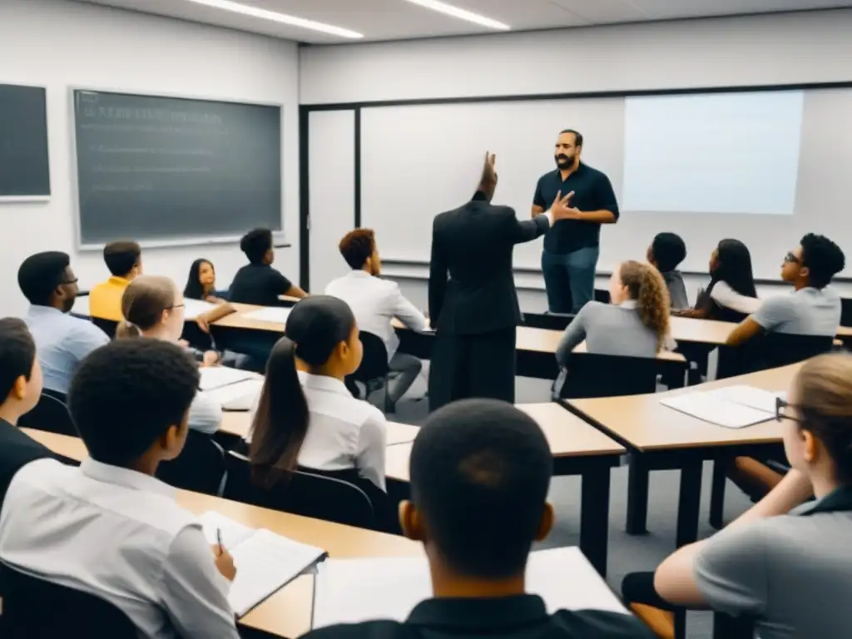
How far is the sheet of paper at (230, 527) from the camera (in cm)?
185.5
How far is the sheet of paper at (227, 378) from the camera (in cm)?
331.4
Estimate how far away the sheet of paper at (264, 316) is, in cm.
479.9
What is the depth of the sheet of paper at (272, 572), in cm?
170.9
